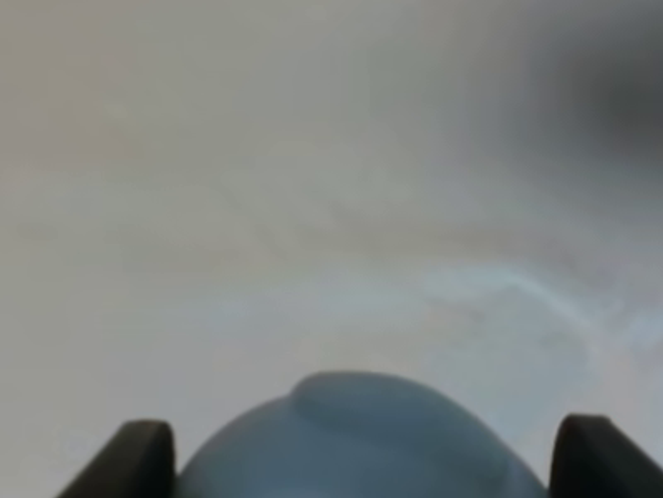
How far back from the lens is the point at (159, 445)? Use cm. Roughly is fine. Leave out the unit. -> 12
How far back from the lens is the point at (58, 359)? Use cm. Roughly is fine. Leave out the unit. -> 29
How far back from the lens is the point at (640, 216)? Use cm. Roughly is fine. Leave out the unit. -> 28
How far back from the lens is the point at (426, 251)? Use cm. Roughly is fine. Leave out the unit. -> 28
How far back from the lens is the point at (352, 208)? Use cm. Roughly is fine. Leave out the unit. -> 28
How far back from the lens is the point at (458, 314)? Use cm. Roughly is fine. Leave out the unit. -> 28
